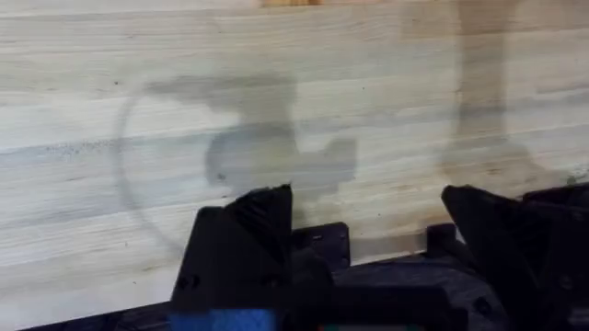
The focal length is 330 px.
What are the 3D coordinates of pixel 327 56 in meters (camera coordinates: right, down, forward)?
(0.045, -0.144, 0.429)

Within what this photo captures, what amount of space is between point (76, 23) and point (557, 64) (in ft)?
2.122

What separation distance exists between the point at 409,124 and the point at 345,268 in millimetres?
228

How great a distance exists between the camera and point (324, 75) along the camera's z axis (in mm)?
433

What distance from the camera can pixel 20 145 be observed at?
37.9 cm

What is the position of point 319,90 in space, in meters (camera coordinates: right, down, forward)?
(0.036, -0.102, 0.436)

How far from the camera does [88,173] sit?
398mm

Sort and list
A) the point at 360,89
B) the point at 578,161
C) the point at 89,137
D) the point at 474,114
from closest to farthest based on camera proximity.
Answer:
the point at 89,137, the point at 360,89, the point at 474,114, the point at 578,161

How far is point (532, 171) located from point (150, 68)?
0.574 m

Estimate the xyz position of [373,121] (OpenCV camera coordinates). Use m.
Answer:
(0.111, -0.064, 0.459)

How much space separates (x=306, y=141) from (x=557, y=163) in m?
0.415

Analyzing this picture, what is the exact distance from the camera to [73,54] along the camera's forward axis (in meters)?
0.372

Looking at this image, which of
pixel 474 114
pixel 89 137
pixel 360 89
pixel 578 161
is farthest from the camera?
pixel 578 161

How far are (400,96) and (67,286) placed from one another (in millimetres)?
496

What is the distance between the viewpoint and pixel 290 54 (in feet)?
1.378

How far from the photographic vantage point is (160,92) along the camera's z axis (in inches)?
15.66

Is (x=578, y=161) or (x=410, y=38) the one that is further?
(x=578, y=161)

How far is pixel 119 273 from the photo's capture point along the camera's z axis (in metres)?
0.427

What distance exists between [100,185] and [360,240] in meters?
0.351

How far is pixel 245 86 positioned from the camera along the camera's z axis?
0.416 m

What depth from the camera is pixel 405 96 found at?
1.514 feet

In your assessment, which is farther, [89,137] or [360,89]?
[360,89]
